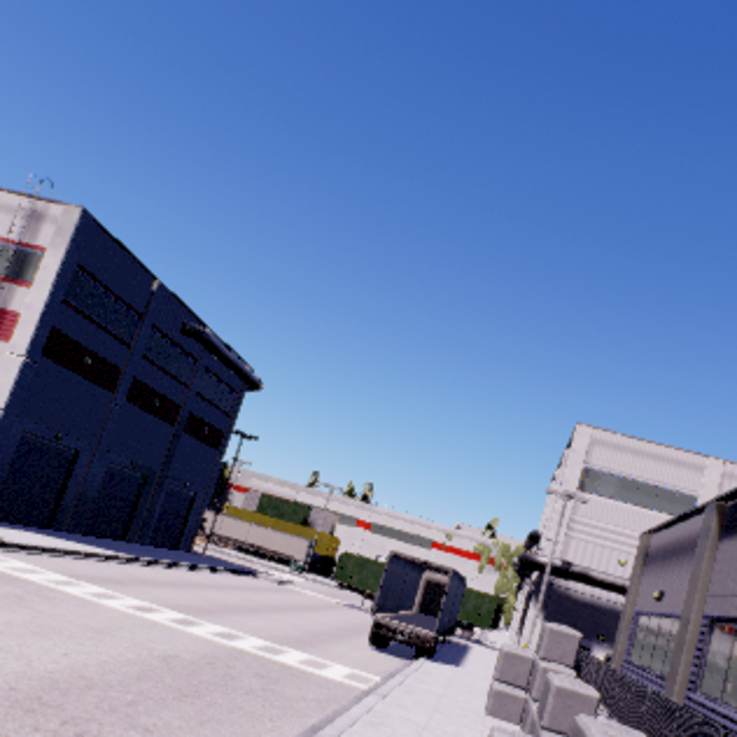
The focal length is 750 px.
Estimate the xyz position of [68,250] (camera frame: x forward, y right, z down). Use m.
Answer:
(36.21, -13.70, -5.14)

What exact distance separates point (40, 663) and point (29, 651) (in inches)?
29.5

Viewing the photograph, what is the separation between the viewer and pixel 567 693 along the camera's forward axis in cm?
1412

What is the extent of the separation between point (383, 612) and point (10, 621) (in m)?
19.4

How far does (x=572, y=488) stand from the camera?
44.4 m

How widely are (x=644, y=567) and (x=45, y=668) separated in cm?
1742

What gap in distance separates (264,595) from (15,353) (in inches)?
683

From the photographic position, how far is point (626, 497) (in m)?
44.0

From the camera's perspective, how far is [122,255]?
40639mm

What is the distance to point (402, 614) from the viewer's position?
36.1 meters

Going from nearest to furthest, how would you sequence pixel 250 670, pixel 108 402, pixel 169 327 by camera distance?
pixel 250 670, pixel 108 402, pixel 169 327

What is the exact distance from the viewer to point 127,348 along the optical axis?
42.8 meters

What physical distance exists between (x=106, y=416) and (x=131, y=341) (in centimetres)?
443

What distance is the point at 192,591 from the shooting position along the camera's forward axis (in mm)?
31863

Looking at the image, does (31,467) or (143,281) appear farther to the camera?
(143,281)

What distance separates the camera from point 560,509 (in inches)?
1737

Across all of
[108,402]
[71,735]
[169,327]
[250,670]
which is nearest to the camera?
[71,735]

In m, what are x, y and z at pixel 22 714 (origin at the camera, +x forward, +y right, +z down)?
(9.96, -4.68, 4.75)

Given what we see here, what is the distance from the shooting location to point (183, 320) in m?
48.1

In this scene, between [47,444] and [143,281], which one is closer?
[47,444]

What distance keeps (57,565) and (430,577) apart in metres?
23.1

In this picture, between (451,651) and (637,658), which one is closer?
(637,658)

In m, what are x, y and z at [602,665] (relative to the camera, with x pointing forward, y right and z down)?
(15.94, 5.32, 6.78)
